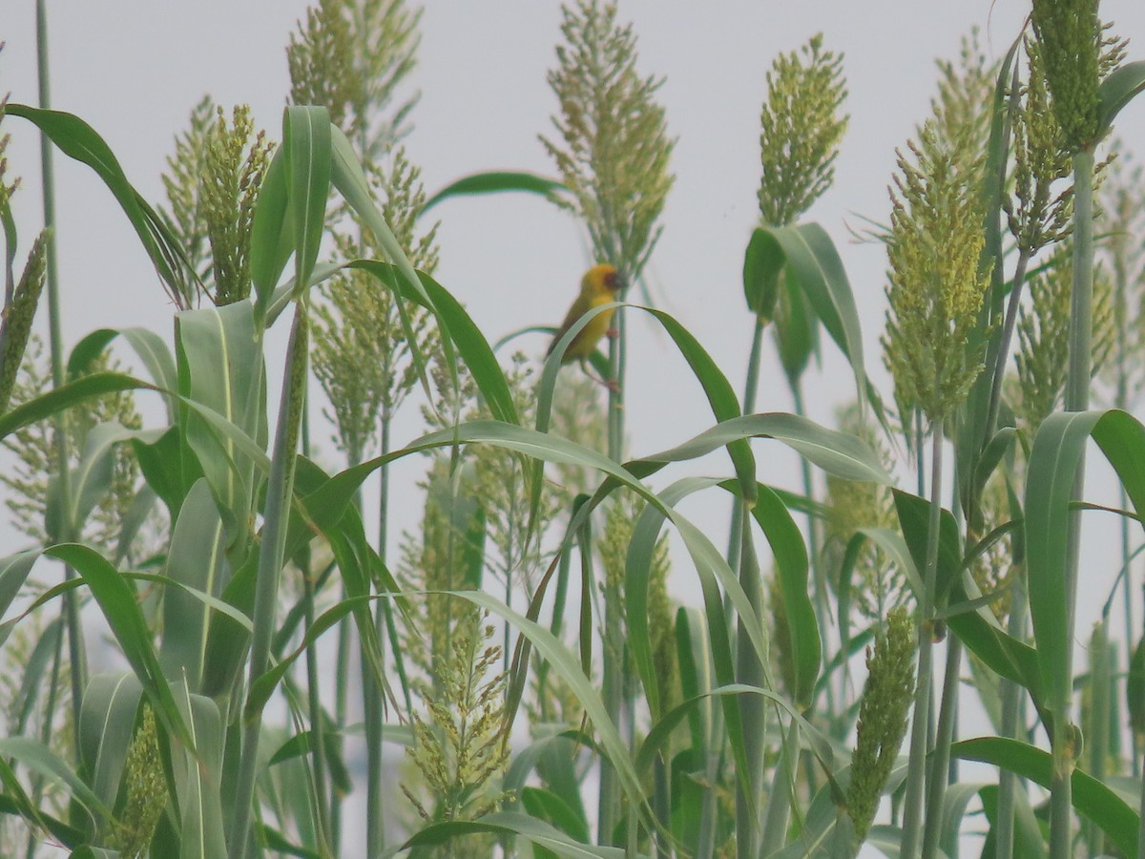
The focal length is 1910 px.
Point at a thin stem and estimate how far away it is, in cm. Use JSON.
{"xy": [609, 606], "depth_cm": 232.4}
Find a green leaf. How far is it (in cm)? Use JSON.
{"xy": [1052, 545], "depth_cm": 158.5}
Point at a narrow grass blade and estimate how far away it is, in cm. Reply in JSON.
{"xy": [497, 187], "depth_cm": 249.7}
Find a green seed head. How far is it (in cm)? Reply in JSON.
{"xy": [933, 279], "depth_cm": 164.2}
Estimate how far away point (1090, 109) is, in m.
1.715
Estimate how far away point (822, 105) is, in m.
2.274
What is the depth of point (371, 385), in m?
2.384
